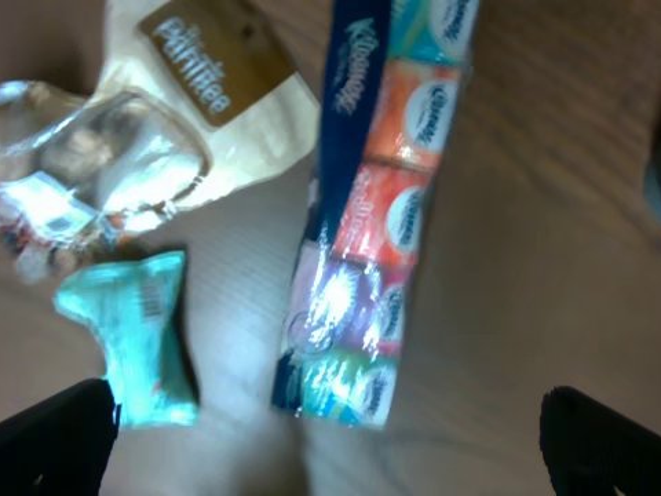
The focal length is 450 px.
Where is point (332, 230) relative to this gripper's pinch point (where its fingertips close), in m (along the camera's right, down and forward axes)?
(0.003, -0.043, 0.150)

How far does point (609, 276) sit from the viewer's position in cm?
30.4

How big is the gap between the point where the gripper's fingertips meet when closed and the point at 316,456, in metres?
0.276

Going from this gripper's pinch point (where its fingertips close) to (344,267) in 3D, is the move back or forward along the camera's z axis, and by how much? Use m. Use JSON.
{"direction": "forward", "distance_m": 0.154}

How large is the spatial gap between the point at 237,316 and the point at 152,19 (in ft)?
0.630

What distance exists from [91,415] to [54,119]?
22.8cm

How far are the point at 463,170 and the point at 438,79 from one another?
0.264ft

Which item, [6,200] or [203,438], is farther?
[203,438]

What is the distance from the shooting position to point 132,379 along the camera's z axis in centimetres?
28.8

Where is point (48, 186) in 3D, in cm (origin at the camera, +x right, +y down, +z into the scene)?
(-17.1, -3.7, 26.9)

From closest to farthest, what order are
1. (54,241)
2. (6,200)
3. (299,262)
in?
(299,262) < (6,200) < (54,241)

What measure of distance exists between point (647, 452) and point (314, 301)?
0.199 meters

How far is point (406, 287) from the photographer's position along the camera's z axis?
25.8 centimetres

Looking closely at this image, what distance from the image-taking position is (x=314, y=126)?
11.41 inches

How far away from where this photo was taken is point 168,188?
298 millimetres

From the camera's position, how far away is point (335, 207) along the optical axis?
0.793 ft

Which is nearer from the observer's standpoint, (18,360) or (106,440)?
(106,440)

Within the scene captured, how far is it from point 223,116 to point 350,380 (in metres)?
0.175

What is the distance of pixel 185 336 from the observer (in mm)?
325

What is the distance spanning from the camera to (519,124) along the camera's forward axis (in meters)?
0.286

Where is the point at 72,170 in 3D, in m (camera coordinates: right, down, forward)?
(-0.155, -0.047, 0.266)

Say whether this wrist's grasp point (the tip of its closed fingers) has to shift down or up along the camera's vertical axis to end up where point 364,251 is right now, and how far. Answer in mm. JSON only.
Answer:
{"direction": "up", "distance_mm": 32}

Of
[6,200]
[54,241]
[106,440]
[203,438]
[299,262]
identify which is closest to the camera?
[106,440]

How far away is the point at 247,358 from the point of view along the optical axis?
32.6 centimetres

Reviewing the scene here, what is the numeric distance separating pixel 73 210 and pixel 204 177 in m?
0.086

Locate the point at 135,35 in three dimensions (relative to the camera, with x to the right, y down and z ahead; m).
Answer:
(-0.104, -0.113, 0.236)
